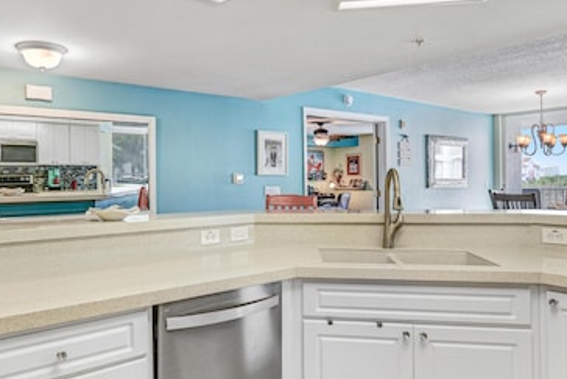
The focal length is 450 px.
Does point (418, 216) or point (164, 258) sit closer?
point (164, 258)

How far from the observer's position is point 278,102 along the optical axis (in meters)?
5.35

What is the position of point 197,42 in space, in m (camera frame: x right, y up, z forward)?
(-0.57, 0.96, 2.88)

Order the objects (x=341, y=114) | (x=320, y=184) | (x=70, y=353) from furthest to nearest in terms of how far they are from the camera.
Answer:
(x=320, y=184)
(x=341, y=114)
(x=70, y=353)

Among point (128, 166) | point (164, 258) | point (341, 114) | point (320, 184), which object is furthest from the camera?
point (320, 184)

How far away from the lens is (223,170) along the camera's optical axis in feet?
15.9

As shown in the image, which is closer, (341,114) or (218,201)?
(218,201)

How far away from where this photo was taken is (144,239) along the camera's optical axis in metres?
2.17

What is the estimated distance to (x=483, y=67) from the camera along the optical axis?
16.9 feet

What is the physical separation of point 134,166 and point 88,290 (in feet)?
9.12

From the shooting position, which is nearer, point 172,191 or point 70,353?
point 70,353

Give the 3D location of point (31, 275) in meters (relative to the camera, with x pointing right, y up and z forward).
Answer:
(-1.05, -0.36, 1.76)

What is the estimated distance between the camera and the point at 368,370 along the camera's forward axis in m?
2.05

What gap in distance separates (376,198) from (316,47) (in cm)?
339

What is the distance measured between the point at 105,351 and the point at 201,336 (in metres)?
0.38

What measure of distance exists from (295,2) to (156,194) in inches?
101

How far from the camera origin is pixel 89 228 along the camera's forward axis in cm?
196

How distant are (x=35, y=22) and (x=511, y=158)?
8.65 m

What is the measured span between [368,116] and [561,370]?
15.5 ft

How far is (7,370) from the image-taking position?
122cm

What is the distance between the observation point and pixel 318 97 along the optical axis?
19.0 ft

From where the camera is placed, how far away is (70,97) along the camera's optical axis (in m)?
3.75

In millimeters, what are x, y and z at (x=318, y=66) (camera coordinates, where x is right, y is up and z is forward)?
(259, 977, 3627)
